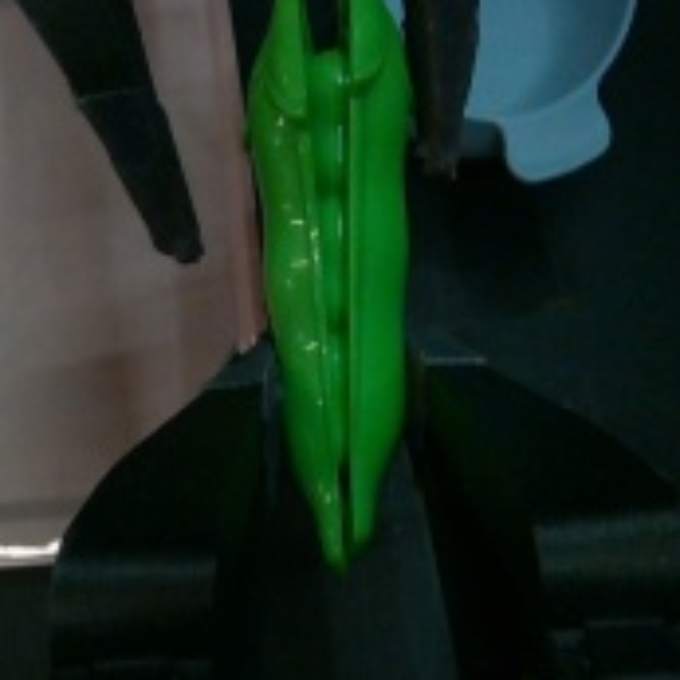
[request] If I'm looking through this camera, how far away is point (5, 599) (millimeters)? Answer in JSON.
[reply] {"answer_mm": 246}
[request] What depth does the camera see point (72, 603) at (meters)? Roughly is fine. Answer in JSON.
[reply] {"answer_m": 0.07}
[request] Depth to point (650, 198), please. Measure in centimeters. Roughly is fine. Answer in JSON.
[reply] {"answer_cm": 30}
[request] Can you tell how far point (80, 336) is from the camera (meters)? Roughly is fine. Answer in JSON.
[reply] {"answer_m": 0.27}
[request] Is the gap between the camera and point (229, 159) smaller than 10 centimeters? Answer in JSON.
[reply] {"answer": false}
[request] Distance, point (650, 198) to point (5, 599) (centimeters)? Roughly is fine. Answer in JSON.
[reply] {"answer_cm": 32}
